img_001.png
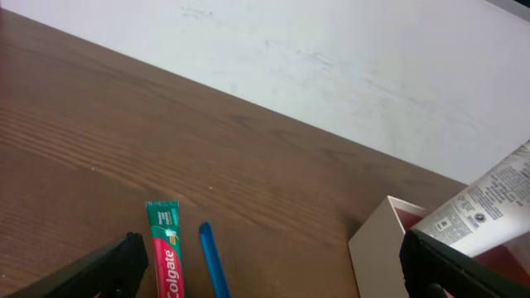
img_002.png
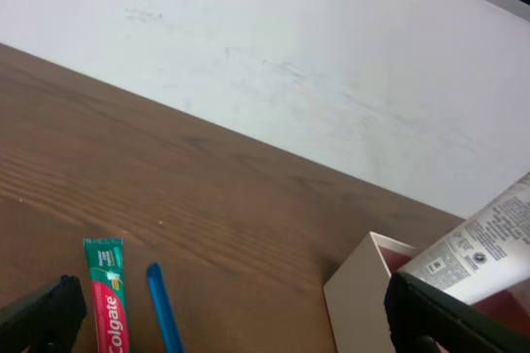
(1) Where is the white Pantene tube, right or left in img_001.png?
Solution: right
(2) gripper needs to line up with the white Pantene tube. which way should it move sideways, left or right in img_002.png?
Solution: right
